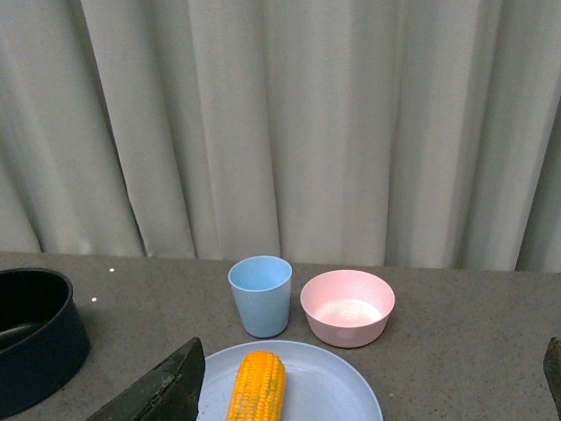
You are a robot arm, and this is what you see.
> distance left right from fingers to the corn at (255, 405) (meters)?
0.078 m left.
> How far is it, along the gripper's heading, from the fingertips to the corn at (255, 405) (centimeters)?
18.3 cm.
